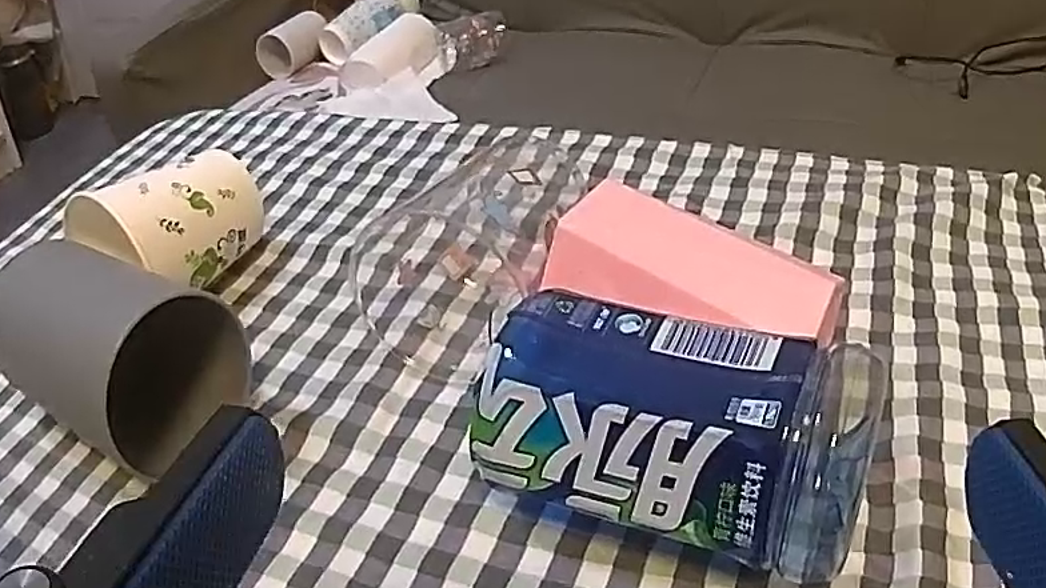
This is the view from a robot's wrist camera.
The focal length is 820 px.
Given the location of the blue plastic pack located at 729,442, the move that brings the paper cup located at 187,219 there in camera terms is 0.22 m right, 0.05 m down and 0.12 m back.
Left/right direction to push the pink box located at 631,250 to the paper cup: left.
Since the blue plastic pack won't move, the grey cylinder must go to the right in the image to meet it.
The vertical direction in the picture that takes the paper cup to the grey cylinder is down.
